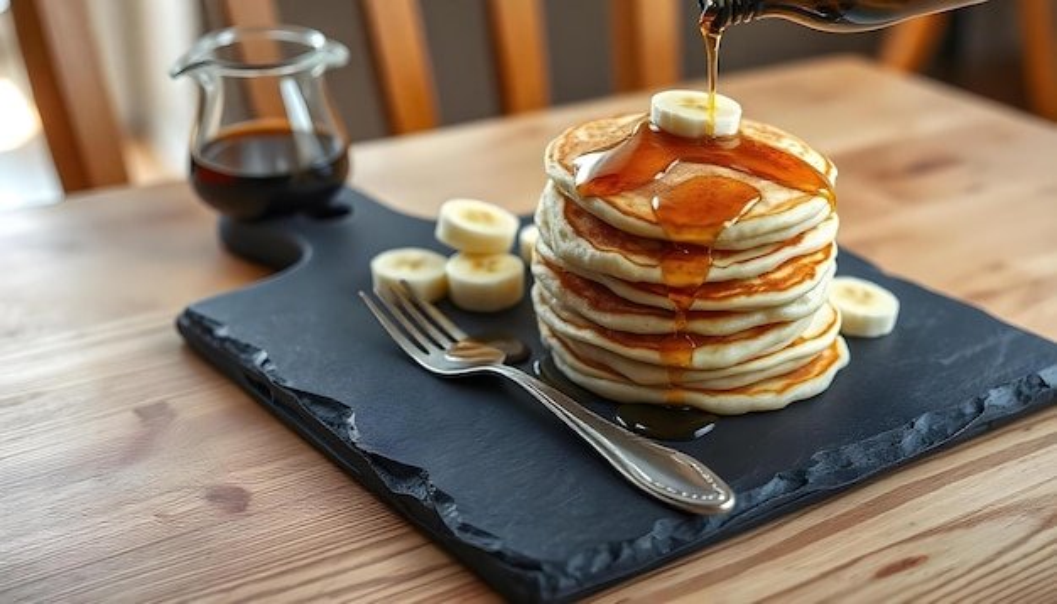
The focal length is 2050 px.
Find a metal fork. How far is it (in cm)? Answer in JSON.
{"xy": [596, 431], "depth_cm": 74.0}
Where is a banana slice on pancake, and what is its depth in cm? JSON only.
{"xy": [694, 113], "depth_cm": 77.4}
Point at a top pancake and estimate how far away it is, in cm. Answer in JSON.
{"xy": [640, 199], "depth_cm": 74.9}
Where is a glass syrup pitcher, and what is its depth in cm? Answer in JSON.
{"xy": [265, 122], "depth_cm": 95.4}
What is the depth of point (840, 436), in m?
0.76
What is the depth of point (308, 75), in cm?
94.2
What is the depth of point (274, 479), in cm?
75.2
